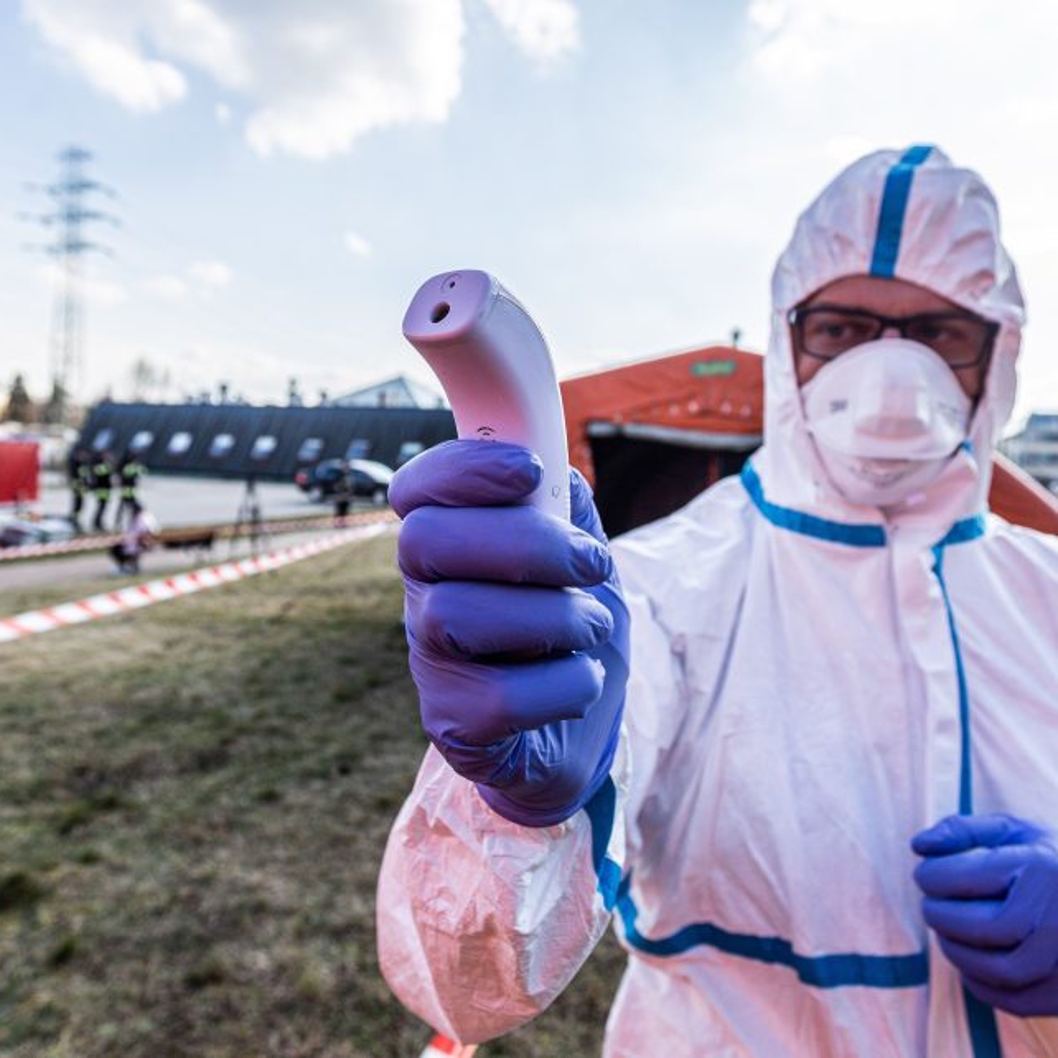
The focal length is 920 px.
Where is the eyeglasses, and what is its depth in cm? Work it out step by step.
Position in the image: (872, 325)
Endpoints: (788, 322), (994, 338)
Size in the image = √((994 − 788)² + (338 − 322)²) = 207 px
Real size ≈ 13.6 cm
Distance from the camera = focal length × real size ÷ size in the image = 920 × 13.6 ÷ 207 = 60.4 cm
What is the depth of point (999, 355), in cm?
60.9
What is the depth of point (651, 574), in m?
0.555
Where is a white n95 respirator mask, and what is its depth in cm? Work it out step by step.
Position in the image: (885, 419)
Endpoints: (841, 495), (930, 348)
Size in the image = √((930 − 841)² + (495 − 348)²) = 172 px
Real size ≈ 10.4 cm
Distance from the camera = focal length × real size ÷ size in the image = 920 × 10.4 ÷ 172 = 55.6 cm
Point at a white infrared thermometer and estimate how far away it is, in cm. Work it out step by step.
Position in the image: (495, 371)
Endpoints: (435, 276), (571, 516)
Size in the image = √((571 − 435)² + (516 − 276)²) = 276 px
Real size ≈ 10.5 cm
Distance from the camera = focal length × real size ÷ size in the image = 920 × 10.5 ÷ 276 = 35.0 cm
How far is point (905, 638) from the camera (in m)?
0.536
